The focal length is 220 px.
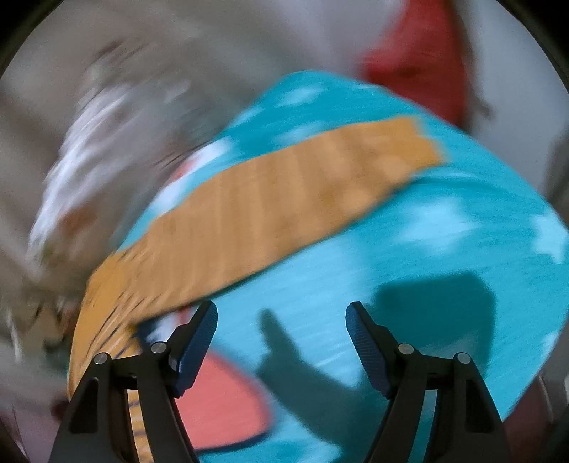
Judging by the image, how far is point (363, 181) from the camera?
0.604 feet

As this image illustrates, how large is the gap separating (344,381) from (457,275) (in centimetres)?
11.4

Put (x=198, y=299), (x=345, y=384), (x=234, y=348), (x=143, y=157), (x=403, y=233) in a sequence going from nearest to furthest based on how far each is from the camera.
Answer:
(x=345, y=384)
(x=403, y=233)
(x=234, y=348)
(x=198, y=299)
(x=143, y=157)

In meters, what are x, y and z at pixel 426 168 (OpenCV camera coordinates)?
(0.136, -0.071, 0.163)

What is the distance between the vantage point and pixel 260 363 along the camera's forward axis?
163 millimetres

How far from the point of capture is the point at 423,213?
6.02 inches

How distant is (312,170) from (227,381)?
0.722ft

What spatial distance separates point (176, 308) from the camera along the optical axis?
232 mm

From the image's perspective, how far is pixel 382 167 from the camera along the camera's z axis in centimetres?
18.0

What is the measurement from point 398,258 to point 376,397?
0.106 m

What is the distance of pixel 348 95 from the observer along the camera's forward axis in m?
0.250

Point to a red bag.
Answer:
(420,61)

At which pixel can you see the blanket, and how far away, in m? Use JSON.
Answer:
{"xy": [445, 232], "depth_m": 0.139}

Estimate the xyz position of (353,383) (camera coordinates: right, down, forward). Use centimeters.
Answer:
(5.1, 9.9, 12.7)

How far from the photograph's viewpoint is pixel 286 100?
0.300 metres

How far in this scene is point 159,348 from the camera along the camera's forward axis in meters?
0.069

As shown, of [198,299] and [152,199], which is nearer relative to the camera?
[198,299]

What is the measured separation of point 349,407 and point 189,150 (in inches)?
15.84

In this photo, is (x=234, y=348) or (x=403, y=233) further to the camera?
(x=234, y=348)
